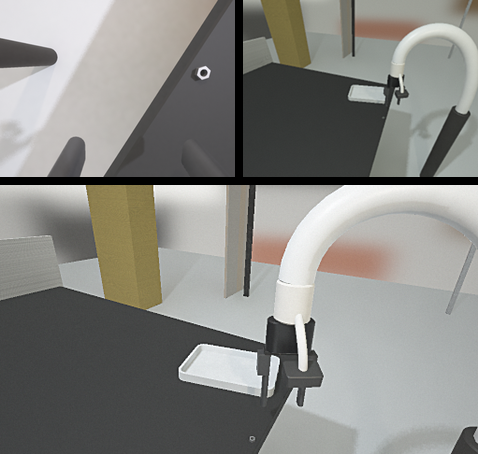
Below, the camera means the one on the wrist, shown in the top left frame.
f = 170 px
Q: Which of the surface at (x=53, y=13) and the nut located at (x=205, y=74) is at the greater distance from the camera?
A: surface at (x=53, y=13)
Q: Determine whether the surface at (x=83, y=31) or the surface at (x=208, y=39) is closer to the camera.
A: surface at (x=208, y=39)
Q: Depth reading at the surface at (x=126, y=128) in metres? A rough figure will do.
A: 0.90
Q: What depth would a depth sensor at the camera report for the surface at (x=23, y=1) in metres? A rough figure will do.
A: 0.81
Q: Find the distance between the surface at (x=8, y=71) and the camera. (Unit: metres) A rough figure will do.
A: 0.86
Q: Estimate the distance from the camera to the surface at (x=119, y=108). (Unit: metres) A rough figure will do.
A: 0.88
